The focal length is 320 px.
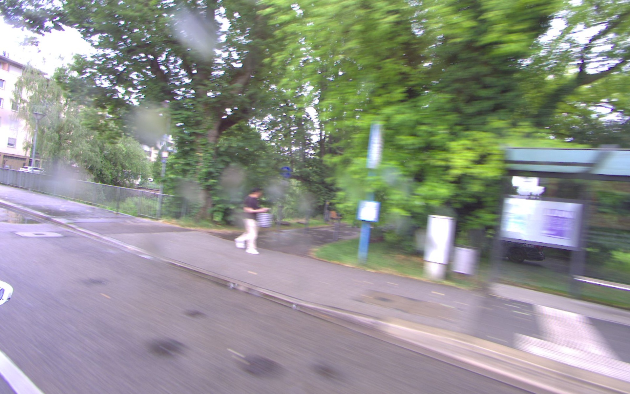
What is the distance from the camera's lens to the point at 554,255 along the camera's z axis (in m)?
10.1

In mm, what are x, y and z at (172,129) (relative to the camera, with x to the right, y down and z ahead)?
(-5516, -2803, 12396)

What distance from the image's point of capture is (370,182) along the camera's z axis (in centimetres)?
803

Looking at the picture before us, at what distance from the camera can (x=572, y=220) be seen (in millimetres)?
6875

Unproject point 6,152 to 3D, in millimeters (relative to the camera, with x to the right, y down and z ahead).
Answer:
(-50919, -8475, 53198)

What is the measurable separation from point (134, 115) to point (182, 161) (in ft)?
17.6

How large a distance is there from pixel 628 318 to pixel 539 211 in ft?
7.88

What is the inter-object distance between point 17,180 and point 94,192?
9209 millimetres

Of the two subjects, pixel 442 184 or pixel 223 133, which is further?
pixel 223 133

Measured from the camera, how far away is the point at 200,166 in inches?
493

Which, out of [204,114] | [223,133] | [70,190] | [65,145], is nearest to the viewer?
[204,114]

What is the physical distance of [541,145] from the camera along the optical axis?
22.6 ft

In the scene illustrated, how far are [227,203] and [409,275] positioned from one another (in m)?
7.90

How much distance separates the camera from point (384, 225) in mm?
9275

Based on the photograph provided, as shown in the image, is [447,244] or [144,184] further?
[144,184]

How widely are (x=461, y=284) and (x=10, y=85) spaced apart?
72.9 m

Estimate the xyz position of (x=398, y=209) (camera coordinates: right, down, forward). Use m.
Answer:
(1.90, 0.09, 7.54)

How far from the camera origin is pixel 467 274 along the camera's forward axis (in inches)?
256

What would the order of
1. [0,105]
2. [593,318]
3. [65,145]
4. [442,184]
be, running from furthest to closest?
[0,105] > [65,145] > [442,184] > [593,318]

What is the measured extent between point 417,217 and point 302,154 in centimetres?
2204

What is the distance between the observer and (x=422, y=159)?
8.44 meters

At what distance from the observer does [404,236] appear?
8953mm

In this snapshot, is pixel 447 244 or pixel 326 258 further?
pixel 326 258
